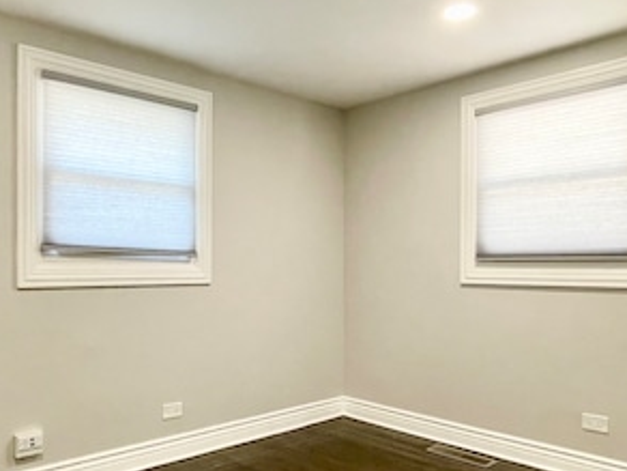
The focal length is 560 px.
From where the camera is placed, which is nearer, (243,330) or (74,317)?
(74,317)

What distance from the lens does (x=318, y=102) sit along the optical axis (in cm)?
463

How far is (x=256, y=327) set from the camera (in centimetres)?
406

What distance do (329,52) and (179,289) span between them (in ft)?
5.84

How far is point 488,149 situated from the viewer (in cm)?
395

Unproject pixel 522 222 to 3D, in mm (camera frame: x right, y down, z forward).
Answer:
(1330, -67, 3748)

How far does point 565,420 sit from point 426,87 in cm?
246

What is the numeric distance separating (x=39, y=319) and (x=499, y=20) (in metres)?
2.98

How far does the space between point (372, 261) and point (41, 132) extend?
2.61m

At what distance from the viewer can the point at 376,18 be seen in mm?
3113

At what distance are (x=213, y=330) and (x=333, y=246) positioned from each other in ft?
4.49

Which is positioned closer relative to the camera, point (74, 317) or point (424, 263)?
point (74, 317)

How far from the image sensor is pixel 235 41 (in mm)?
3358

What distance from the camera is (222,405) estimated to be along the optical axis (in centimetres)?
379

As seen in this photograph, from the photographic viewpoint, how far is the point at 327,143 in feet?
15.4

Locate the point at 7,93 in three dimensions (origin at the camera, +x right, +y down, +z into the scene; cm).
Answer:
(-164, -74, 290)

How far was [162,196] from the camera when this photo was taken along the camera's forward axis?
11.6ft

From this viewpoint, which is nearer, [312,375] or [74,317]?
[74,317]

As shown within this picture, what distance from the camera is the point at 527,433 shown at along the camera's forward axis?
142 inches

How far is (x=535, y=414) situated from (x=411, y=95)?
2.42 meters

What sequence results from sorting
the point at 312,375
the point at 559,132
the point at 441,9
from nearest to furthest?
the point at 441,9 → the point at 559,132 → the point at 312,375

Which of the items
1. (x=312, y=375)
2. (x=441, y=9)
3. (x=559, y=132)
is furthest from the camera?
(x=312, y=375)

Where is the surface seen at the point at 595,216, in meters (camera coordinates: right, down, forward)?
(1.64, -0.10, 3.45)
